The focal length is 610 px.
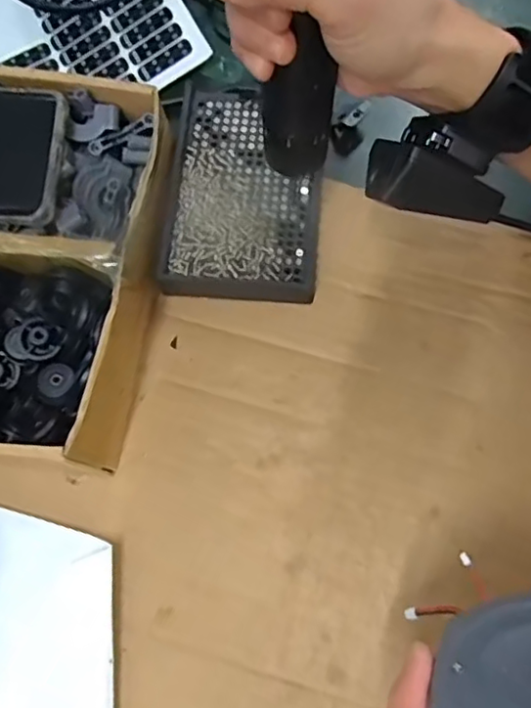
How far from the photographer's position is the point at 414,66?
0.780 feet

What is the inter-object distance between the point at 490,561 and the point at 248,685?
13.4 centimetres

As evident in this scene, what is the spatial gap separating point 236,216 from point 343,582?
21.0 centimetres

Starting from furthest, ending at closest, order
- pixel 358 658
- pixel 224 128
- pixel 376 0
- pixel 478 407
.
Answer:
1. pixel 224 128
2. pixel 478 407
3. pixel 358 658
4. pixel 376 0

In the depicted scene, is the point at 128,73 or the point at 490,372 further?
the point at 128,73

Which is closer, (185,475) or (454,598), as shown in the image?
(454,598)

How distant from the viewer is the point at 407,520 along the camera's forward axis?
0.32m

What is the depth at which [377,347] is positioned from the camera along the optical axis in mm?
347

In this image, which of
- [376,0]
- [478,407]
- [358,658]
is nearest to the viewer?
[376,0]

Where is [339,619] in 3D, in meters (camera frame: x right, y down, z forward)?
(0.038, 0.133, 0.308)

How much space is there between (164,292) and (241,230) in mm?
58

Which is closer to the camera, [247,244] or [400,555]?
[400,555]

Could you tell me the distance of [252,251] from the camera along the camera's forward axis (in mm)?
350

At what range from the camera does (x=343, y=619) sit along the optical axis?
0.31 metres

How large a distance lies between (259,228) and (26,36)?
23.1 centimetres

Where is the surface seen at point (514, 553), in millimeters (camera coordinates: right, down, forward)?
(126, 100, 308)

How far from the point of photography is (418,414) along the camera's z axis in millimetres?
336

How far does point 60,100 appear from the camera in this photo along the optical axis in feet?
1.05

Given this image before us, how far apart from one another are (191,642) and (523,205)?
0.31m

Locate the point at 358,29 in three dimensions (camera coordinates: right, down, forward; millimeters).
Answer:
(33, -115, 211)

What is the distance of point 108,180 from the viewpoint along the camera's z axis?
0.33 m

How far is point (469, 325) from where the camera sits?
346mm

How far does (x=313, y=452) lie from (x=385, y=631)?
95 millimetres
